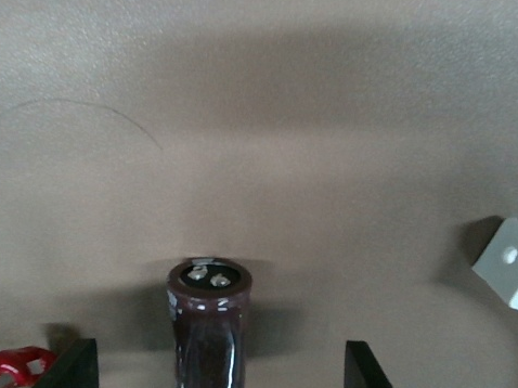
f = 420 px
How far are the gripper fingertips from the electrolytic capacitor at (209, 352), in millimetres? About 25 millimetres straight-line.
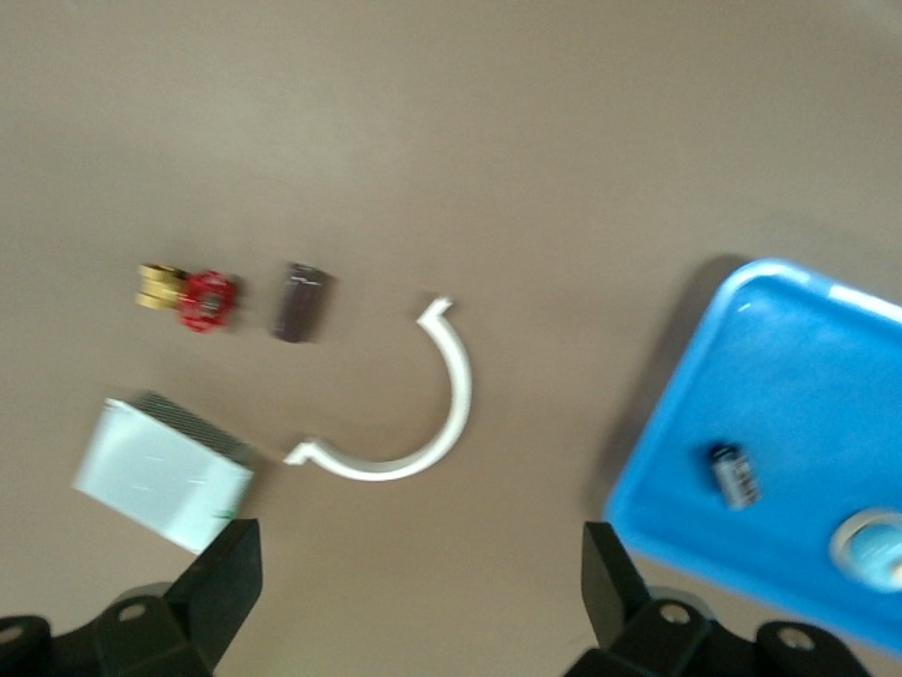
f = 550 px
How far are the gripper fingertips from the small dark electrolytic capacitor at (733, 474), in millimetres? About 377 millimetres straight-line.
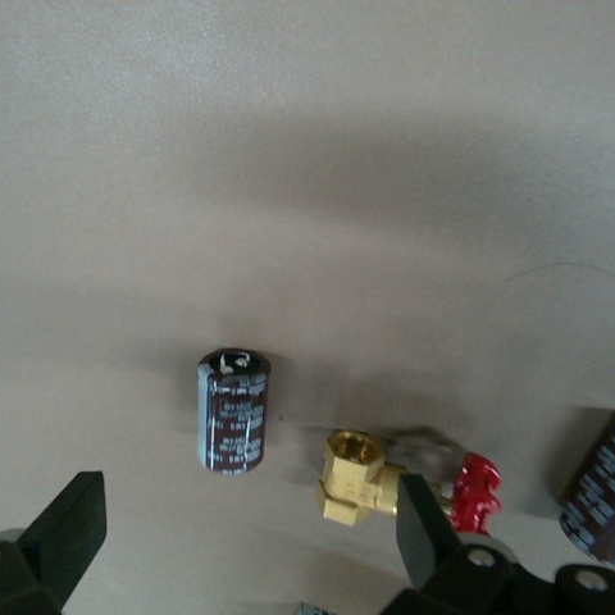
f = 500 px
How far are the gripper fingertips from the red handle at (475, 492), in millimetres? About 95 millimetres straight-line.
